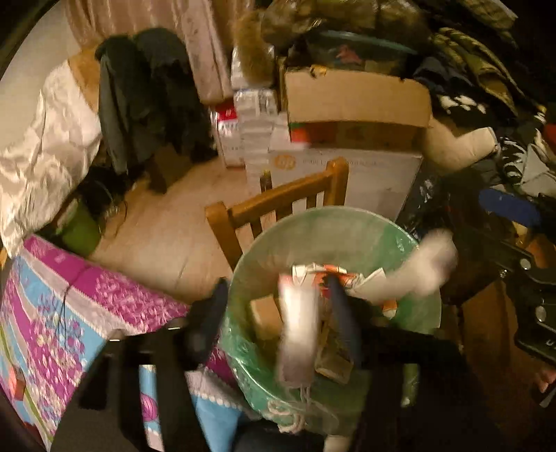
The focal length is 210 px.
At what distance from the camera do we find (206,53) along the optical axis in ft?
2.350

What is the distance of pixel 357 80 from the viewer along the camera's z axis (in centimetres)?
38.6

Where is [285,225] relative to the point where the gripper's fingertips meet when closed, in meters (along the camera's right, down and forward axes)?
(0.007, -0.040, 0.141)

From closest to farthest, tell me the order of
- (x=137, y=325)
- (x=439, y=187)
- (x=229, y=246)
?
1. (x=137, y=325)
2. (x=229, y=246)
3. (x=439, y=187)

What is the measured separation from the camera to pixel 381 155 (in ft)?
1.822

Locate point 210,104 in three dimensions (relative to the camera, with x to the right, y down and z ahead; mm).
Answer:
(-368, -665, 945)

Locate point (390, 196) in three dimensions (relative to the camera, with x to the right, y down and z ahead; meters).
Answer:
(0.383, -0.116, 0.665)

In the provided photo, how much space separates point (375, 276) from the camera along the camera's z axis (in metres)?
0.284

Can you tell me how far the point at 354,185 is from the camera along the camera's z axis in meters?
0.652

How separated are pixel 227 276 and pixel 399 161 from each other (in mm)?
761

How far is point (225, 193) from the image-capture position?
3.813 feet

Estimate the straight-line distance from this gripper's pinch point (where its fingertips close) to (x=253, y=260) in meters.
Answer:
0.125

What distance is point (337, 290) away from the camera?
0.099 m

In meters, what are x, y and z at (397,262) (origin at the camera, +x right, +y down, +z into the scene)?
(0.160, 0.045, 0.258)

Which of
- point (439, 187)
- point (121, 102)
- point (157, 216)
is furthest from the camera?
point (157, 216)

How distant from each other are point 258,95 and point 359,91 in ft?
1.485

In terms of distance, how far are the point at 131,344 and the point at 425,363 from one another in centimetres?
11.1

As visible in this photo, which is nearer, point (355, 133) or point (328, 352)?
point (328, 352)

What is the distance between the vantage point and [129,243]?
965mm

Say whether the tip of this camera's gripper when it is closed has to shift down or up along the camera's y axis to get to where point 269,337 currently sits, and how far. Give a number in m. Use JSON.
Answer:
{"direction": "down", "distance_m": 0.095}

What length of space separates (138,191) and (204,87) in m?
0.874

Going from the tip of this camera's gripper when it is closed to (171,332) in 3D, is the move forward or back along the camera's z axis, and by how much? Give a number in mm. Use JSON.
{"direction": "back", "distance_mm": 59}

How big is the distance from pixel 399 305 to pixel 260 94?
2.647 feet

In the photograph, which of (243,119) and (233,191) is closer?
(243,119)

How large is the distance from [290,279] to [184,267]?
0.710 metres

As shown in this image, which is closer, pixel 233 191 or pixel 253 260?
pixel 253 260

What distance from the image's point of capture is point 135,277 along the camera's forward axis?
0.836m
